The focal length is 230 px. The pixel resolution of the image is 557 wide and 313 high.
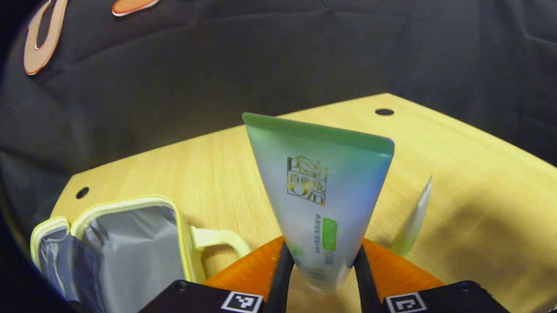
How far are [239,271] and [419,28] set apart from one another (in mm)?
806

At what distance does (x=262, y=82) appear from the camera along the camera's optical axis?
530 mm

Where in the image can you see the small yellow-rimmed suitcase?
(117,250)

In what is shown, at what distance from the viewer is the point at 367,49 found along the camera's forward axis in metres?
0.524

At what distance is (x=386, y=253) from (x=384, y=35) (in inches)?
25.68

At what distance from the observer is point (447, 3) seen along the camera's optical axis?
38.5cm

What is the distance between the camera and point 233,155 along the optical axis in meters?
0.484

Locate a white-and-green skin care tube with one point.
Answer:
(318, 188)

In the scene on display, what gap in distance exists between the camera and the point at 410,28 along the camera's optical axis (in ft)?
1.610

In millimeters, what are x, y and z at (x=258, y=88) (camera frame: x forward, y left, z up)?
(538, 57, 193)

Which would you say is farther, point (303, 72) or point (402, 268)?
point (303, 72)

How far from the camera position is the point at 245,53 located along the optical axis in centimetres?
46.6

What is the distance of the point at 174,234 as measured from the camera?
0.278 metres

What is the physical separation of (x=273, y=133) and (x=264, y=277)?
7.9 cm

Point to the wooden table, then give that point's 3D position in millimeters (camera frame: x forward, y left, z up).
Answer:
(492, 202), at (211, -312, -90)

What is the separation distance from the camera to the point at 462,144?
350mm

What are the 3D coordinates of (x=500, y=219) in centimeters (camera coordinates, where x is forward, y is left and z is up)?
(18.1, -30.0, -11.3)

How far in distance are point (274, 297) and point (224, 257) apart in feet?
0.674

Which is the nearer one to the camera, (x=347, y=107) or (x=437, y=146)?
(x=437, y=146)

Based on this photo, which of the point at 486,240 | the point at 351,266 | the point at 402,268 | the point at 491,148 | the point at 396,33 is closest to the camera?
the point at 402,268
